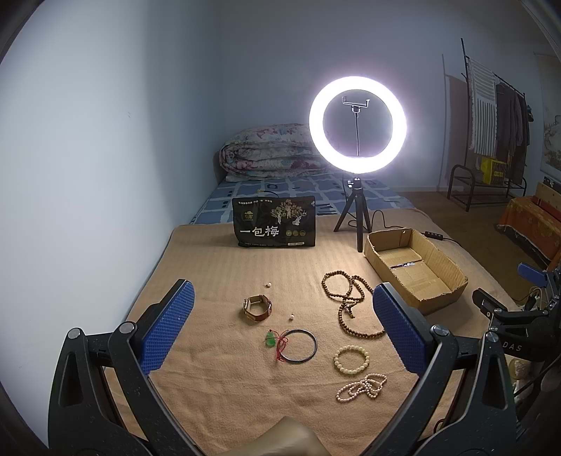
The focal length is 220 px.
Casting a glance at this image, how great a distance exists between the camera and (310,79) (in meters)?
1.425

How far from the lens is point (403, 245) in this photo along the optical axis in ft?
1.846

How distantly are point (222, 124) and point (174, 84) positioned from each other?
2.695 feet

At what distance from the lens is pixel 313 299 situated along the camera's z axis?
1.429 feet

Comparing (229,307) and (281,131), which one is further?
(281,131)

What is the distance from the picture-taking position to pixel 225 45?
1246mm

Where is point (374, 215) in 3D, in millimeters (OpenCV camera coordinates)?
(354, -21, 772)

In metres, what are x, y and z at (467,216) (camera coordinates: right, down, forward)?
(1.632, -0.041, 1.369)

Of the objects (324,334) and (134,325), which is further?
(324,334)

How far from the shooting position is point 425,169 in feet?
5.986

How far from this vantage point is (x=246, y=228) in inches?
24.27

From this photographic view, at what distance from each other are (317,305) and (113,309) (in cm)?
45.3

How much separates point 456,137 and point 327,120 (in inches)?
86.92

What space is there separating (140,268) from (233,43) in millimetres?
1709

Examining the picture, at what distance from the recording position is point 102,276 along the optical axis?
1.082 ft

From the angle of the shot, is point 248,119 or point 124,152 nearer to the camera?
point 124,152

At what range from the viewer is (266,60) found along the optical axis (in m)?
1.338

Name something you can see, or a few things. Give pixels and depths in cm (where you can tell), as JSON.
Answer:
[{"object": "long wooden bead necklace", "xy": [351, 302]}, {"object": "pearl strand", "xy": [363, 386]}, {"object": "cream bead bracelet", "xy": [351, 360]}, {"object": "brown-strapped watch", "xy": [257, 308], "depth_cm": 42.1}, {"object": "dark bangle", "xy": [298, 346]}, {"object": "black snack bag", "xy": [274, 221], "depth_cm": 60.8}]
